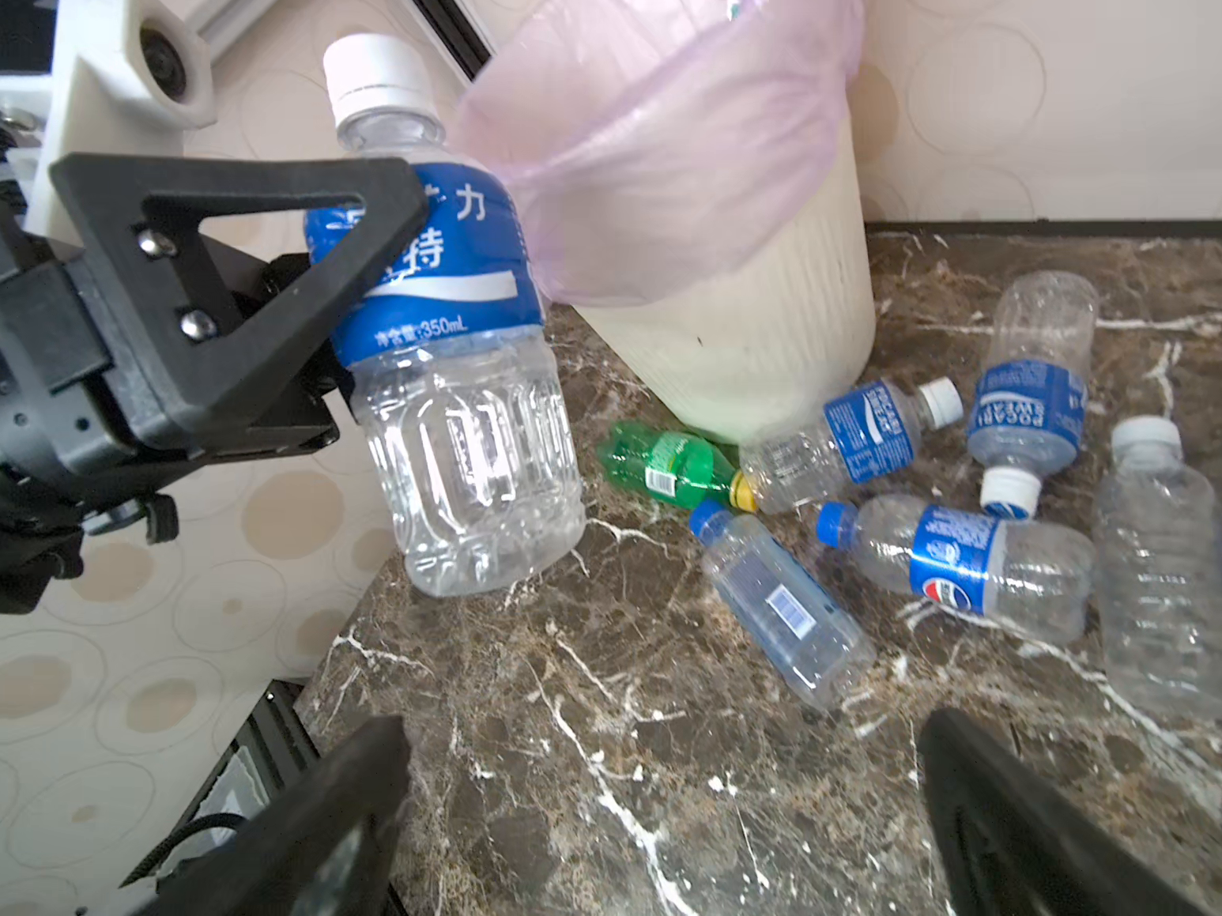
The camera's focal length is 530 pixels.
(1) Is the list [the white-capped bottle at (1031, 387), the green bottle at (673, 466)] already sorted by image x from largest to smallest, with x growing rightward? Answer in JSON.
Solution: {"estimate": "yes"}
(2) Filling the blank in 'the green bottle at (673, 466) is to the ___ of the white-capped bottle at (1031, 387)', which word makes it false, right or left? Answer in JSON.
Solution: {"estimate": "right"}
